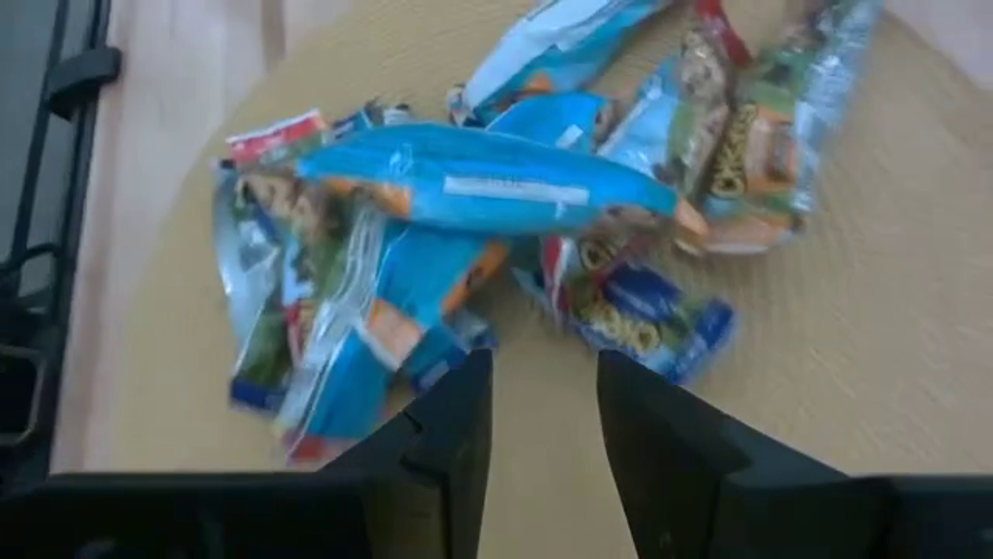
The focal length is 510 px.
The planar move that aligns the end effector with the white label seen at <529, 191> is 2 millimeters left and 28 millimeters up.
In the pointing direction, the distance still to close between the jaws and the white label seen at <529, 191> is 55 millimeters.
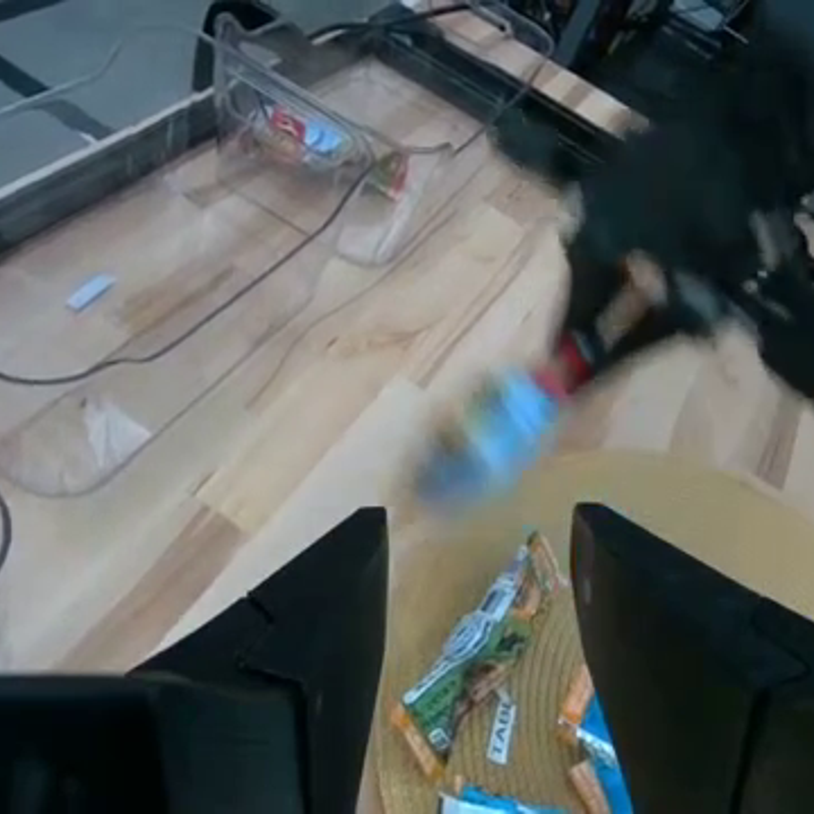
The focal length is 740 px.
The planar move that aligns the end effector with the white label seen at <500, 733> is 29 millimeters right and 209 millimeters down.
In the pointing direction, the distance still to close between the jaws and the white label seen at <500, 733> is 181 millimeters.
